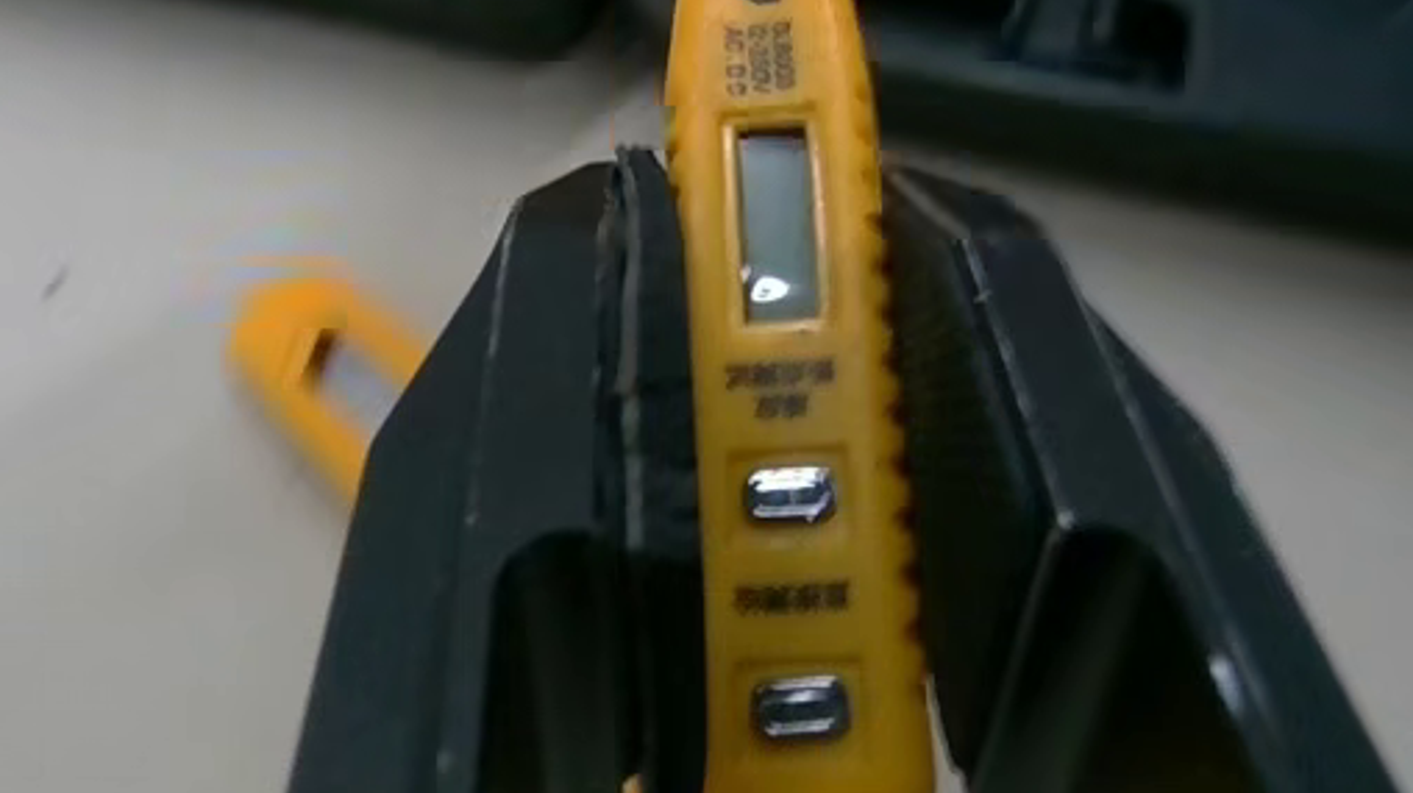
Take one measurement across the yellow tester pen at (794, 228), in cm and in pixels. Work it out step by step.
Real size ≈ 1.5 cm
Endpoints: (686, 234), (881, 224)
Size in the image = √((881 - 686)² + (234 - 224)²) = 195 px
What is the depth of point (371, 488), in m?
0.059
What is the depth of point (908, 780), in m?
0.069
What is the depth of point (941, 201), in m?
0.078
